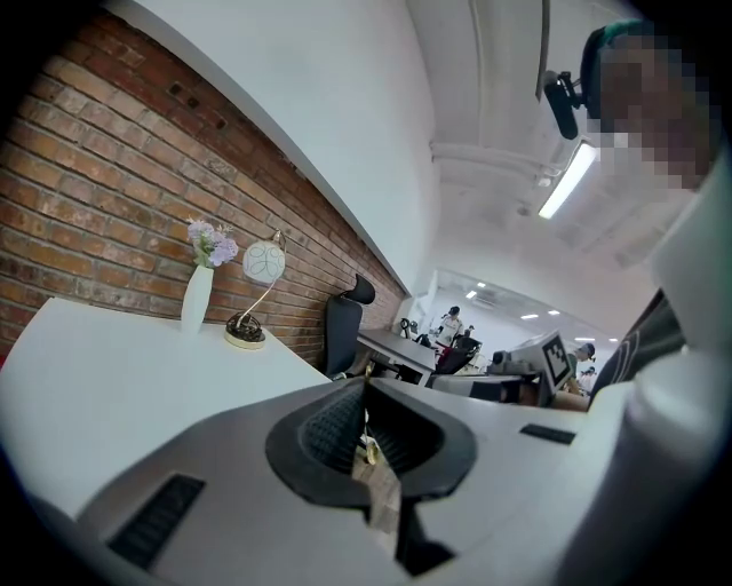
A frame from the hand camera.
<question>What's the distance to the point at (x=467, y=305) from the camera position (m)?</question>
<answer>Approx. 4.660 metres.</answer>
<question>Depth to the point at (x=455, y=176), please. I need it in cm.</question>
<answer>Approx. 210.0 centimetres.</answer>
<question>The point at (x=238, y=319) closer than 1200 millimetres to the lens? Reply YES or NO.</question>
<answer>YES.</answer>
